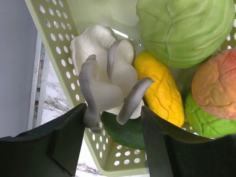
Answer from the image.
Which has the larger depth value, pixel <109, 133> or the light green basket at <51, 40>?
Pixel <109, 133>
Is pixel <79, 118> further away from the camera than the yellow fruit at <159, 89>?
No
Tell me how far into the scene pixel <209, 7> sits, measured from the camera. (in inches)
Approx. 4.3 in
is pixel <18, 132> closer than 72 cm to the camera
Yes
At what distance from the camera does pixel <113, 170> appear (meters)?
Approx. 0.195 m
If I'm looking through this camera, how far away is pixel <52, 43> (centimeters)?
Approx. 16.0 cm
